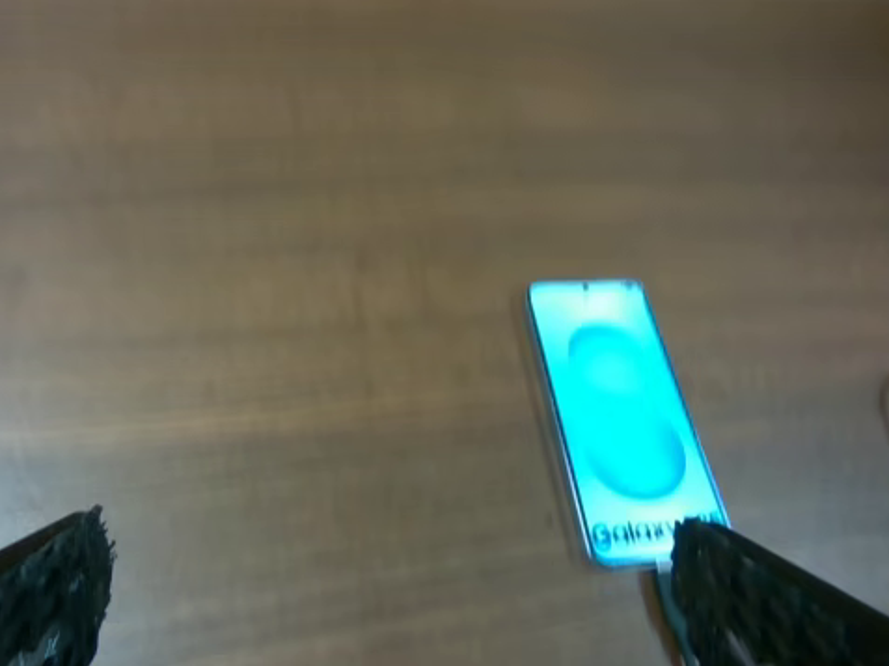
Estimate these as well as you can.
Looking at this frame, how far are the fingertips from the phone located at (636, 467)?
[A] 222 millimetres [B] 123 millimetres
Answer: A
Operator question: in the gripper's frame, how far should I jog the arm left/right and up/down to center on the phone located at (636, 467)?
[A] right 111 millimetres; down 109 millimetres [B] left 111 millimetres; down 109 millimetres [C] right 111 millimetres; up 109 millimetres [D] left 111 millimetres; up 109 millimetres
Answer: A
